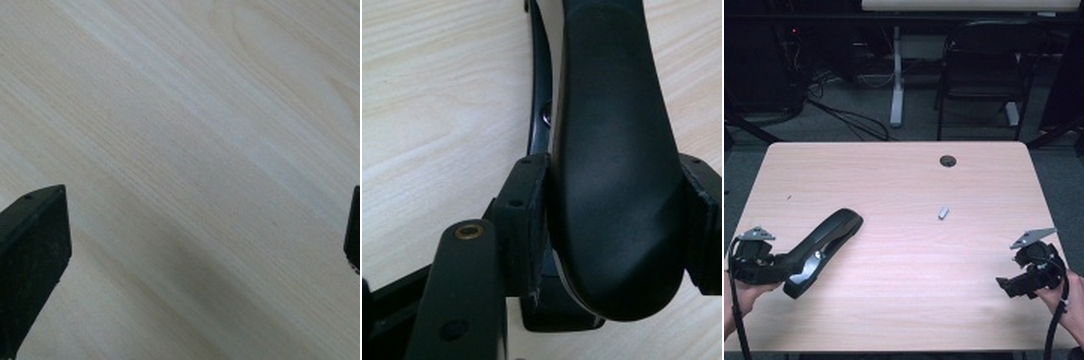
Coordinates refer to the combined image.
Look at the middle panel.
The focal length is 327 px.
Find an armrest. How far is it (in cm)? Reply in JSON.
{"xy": [614, 173], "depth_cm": 9.0}
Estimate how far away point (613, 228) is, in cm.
8.6
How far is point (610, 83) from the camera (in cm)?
10.1
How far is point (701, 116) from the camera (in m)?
0.217
